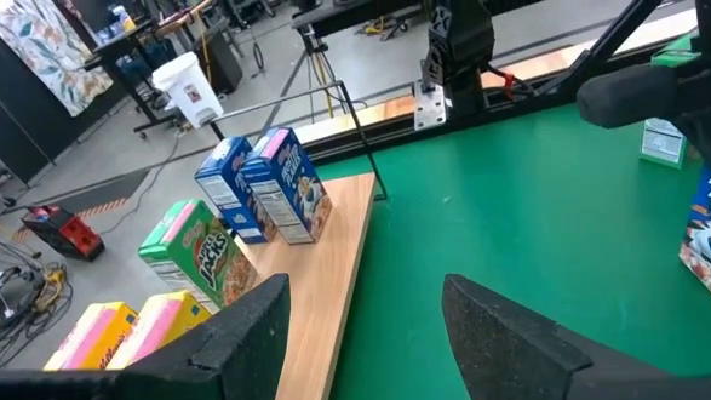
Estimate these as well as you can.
Query: If the image were mistakenly rotated a full 360 degrees, which side of centre would the blue cereal box seen at (219,176) land on, left or right?
Result: left
Query: Would the part of the yellow box seen at (101,331) survive a crop that discards the right half of the image?
Result: yes
Query: I want a half-size crop that excludes the blue cereal box seen at (219,176). Which half do I discard, left or right?
Result: left
